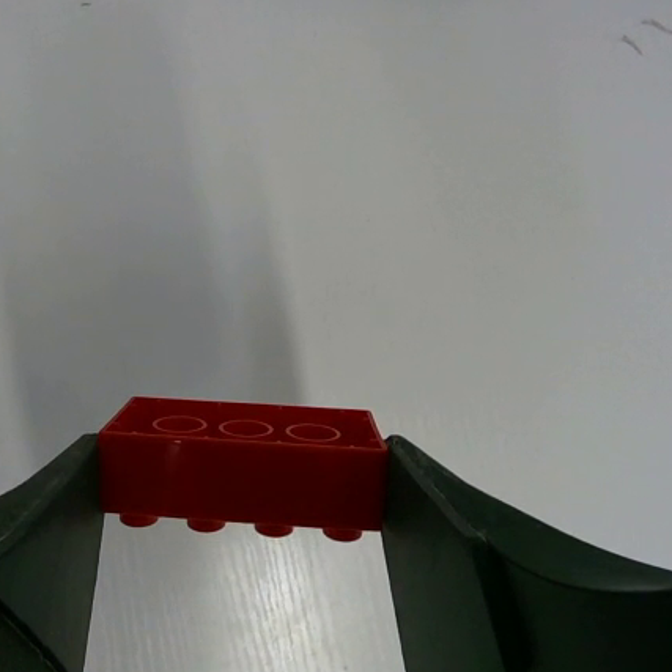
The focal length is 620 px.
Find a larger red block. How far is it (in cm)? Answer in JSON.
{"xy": [269, 466], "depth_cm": 13.3}
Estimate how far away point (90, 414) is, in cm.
26.6
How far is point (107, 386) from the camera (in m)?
0.27
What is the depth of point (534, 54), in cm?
29.3
